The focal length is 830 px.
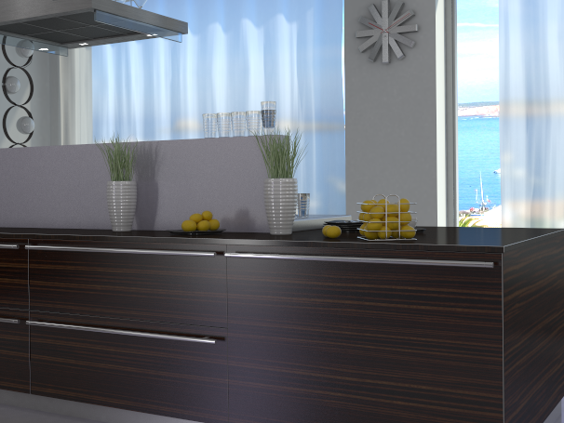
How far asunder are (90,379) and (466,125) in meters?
3.93

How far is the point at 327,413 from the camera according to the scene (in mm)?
3151

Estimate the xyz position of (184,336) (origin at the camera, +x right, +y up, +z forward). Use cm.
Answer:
(-41, -52, 345)

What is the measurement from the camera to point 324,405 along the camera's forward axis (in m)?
3.16

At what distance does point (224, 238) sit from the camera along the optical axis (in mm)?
3371

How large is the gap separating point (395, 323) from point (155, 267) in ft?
3.53

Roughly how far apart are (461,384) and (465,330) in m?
0.19

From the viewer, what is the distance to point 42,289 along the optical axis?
3811 millimetres

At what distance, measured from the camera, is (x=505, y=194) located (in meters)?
6.24

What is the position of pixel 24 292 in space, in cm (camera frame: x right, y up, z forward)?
(-122, -39, 387)

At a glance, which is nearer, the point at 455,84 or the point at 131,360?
the point at 131,360

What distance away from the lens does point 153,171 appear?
4074mm

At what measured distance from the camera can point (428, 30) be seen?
6.36 meters

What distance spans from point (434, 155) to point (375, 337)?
3.53m

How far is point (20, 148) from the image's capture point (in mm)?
4489

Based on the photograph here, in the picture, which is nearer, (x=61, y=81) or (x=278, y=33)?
(x=278, y=33)

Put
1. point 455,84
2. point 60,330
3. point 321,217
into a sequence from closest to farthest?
point 60,330 < point 321,217 < point 455,84

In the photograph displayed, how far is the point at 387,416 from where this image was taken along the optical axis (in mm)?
3040

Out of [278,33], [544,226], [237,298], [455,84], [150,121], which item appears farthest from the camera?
[150,121]

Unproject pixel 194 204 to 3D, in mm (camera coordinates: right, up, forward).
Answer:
(-421, 36, 3966)

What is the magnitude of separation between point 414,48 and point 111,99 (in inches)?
120

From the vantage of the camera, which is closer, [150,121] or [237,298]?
[237,298]

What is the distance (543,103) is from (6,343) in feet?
13.5
